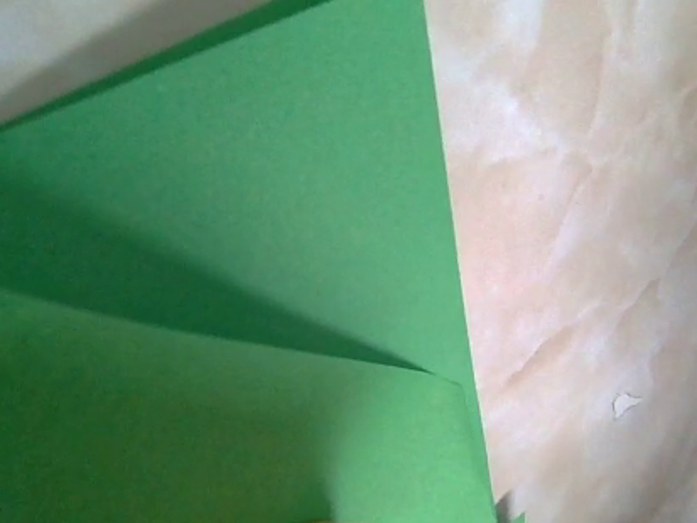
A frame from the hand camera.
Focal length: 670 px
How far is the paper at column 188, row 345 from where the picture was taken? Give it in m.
0.066

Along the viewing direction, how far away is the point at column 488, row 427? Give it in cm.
11.4

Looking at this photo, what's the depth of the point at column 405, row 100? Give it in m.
0.076

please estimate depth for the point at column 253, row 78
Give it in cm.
6.3

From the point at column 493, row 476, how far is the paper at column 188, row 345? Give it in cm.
7.5

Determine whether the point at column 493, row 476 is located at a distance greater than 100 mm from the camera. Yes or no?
yes

